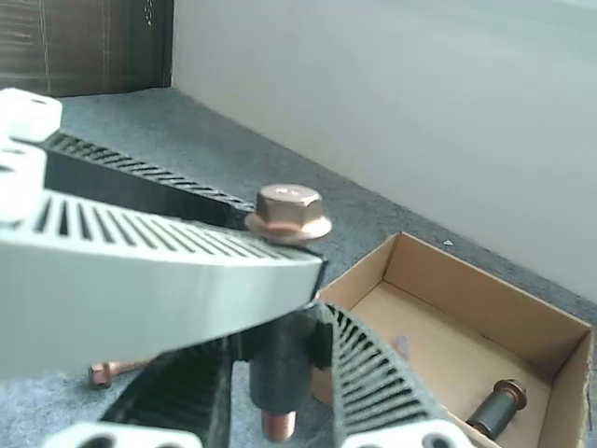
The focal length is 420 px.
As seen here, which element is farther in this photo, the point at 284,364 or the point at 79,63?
the point at 79,63

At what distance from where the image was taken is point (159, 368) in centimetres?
8.8

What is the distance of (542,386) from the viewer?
0.301 metres

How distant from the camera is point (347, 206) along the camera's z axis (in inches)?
19.24

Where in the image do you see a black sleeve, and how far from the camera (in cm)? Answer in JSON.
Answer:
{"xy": [275, 358], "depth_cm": 10.8}

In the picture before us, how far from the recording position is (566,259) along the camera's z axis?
0.420m

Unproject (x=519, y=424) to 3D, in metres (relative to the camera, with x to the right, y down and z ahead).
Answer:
(0.134, 0.127, 0.269)

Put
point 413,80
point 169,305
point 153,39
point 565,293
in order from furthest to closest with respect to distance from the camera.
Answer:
1. point 153,39
2. point 413,80
3. point 565,293
4. point 169,305

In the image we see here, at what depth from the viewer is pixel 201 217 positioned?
0.116 m

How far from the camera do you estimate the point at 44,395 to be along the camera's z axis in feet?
0.739

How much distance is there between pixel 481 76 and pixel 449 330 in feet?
0.827

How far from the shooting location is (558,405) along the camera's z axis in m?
0.268

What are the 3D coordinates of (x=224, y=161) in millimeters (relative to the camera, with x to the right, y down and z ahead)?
(-106, -78, 526)

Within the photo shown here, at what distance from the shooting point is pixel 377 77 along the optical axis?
19.17 inches

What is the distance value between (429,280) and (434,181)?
17.1 cm

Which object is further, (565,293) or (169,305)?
(565,293)

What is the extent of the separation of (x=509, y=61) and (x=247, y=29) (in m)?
0.352

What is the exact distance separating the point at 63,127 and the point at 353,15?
373 millimetres
